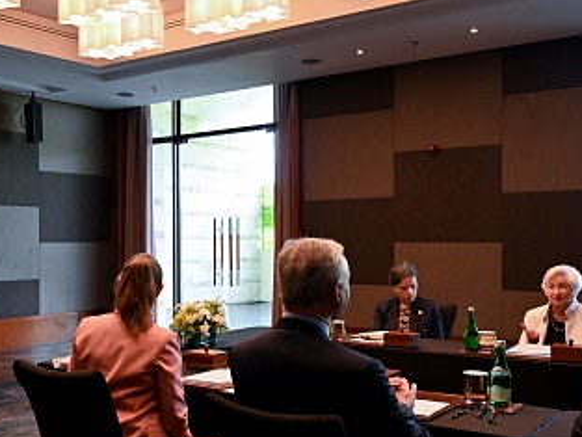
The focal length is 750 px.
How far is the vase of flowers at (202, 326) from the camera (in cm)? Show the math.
Edge pixels: (170, 325), (227, 324)
Real size ~ 30.2 cm
Apparent size = sqrt((227 - 170)**2 + (325 - 324)**2) = 57 px
Distance from the camera = focal length * real size / apparent size = 750 * 30.2 / 57 = 397.4 cm
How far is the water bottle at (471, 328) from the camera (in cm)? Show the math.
Edge pixels: (469, 306), (473, 352)
Real size ~ 24.7 cm
Apparent size = sqrt((473 - 469)**2 + (352 - 306)**2) = 46 px
Distance from the camera = focal length * real size / apparent size = 750 * 24.7 / 46 = 402.7 cm
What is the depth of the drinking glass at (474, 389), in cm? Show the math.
Edge pixels: (476, 370), (476, 404)
Real size ~ 13.1 cm
Apparent size = 404 - 370 = 34 px
Distance from the camera = focal length * real size / apparent size = 750 * 13.1 / 34 = 289.0 cm
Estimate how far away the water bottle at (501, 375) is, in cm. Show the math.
Edge pixels: (500, 340), (500, 408)
Real size ~ 24.5 cm
Apparent size = 408 - 340 = 68 px
Distance from the camera = focal length * real size / apparent size = 750 * 24.5 / 68 = 270.2 cm
